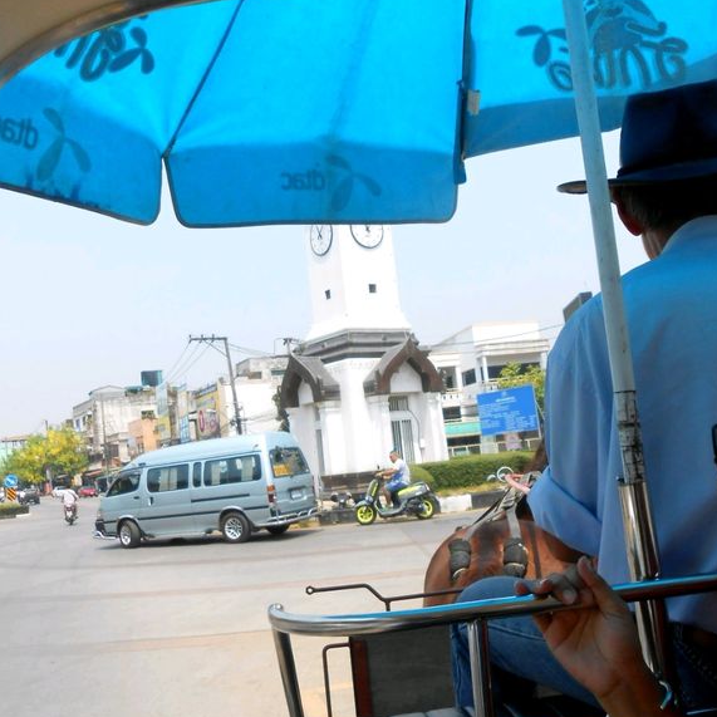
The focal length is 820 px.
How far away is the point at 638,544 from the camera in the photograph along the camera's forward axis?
1.35 metres

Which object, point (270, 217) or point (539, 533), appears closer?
point (270, 217)

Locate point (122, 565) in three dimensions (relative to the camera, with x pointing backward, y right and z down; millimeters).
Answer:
(-14543, -4172, 3662)

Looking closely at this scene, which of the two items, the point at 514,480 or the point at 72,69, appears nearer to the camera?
the point at 72,69

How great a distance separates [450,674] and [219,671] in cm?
405

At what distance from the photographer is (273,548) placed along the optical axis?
1531 cm

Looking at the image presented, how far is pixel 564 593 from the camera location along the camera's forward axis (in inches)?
44.4

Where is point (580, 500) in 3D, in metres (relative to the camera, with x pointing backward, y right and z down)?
(-1.59, 0.43, 0.27)

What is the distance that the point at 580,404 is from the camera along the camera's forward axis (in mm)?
1557

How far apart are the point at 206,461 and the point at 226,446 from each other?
520mm

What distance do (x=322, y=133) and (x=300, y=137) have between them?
0.23 feet

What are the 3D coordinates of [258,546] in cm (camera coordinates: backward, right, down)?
(-1573, -192, 360)

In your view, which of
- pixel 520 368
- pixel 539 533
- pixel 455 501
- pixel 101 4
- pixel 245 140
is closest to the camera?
pixel 101 4

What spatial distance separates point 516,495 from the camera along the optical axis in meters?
4.11

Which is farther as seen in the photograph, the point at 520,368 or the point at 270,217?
the point at 520,368

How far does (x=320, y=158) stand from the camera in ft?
8.71

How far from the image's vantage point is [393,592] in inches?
348

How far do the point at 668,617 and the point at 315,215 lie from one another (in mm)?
1722

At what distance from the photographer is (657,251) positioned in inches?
66.4

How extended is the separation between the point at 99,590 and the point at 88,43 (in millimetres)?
10549

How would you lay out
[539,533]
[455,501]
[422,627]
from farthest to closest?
[455,501] > [539,533] > [422,627]

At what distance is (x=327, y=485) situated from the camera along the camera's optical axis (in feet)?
84.8

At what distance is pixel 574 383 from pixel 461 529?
9.39ft
